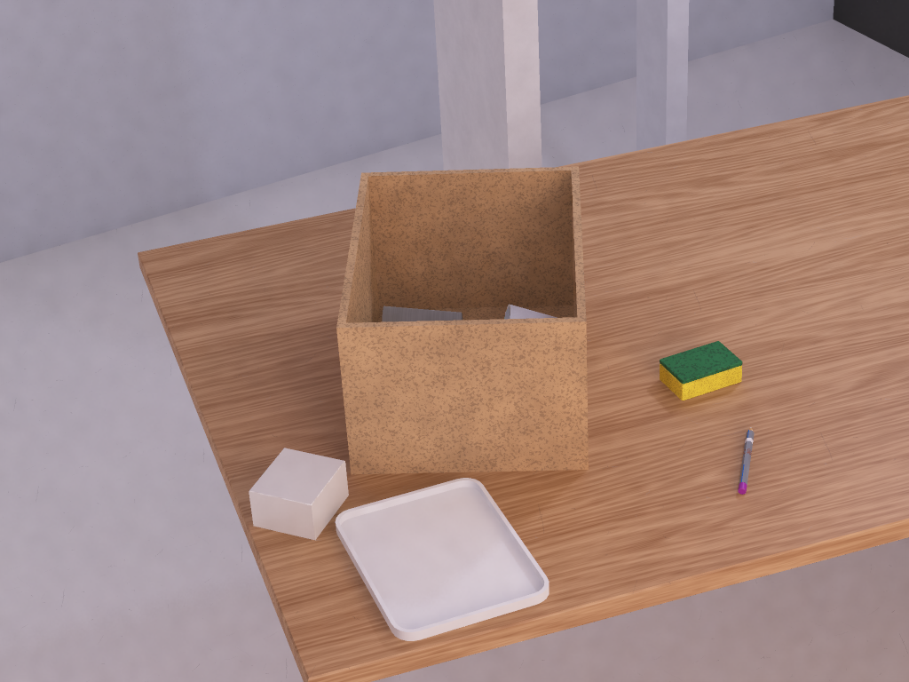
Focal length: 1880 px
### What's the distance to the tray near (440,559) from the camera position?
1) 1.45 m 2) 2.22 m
2) 2.22 m

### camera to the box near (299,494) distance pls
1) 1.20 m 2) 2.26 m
2) 2.26 m

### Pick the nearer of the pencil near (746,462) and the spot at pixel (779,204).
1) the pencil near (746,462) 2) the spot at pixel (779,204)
1) the pencil near (746,462)

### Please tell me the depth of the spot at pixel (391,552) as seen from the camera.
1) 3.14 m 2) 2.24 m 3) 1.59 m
2) 2.24 m

